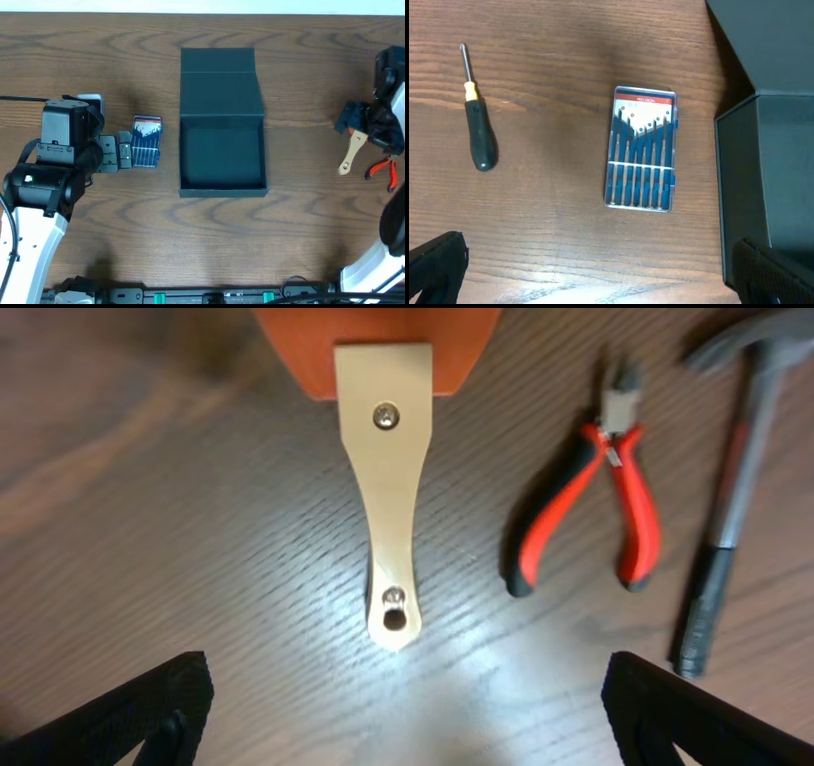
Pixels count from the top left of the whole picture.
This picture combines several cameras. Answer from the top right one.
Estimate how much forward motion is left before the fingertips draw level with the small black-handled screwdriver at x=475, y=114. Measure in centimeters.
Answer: About 20.1 cm.
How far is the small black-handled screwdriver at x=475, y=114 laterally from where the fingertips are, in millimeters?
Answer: Left by 132 mm.
